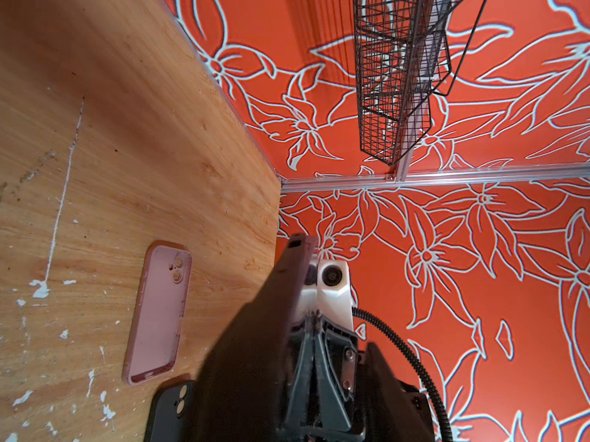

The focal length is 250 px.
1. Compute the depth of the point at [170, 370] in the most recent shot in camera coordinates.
approx. 37.2 cm
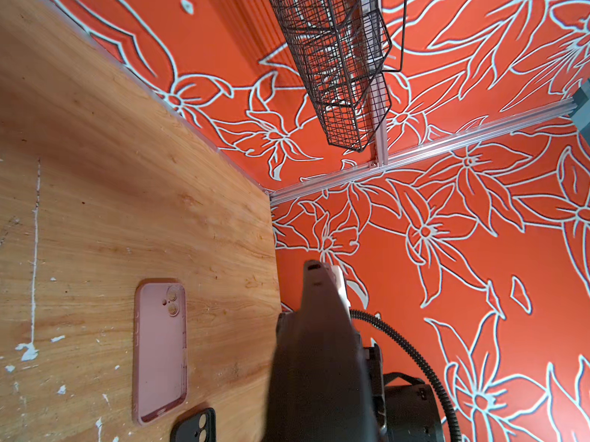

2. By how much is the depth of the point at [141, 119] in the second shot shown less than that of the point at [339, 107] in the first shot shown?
13.7 cm
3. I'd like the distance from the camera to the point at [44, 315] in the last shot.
approx. 26.0 cm
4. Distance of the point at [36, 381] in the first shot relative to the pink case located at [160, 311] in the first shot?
approx. 12.5 cm
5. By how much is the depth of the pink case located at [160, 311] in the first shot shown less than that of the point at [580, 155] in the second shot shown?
26.5 cm
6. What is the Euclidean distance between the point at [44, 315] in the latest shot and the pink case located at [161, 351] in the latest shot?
approx. 13.7 cm
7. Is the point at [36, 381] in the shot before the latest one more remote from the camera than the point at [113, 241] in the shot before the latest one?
no
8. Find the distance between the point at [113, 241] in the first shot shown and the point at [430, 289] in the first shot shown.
approx. 73.2 cm
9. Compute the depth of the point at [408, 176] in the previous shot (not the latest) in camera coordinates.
approx. 78.3 cm
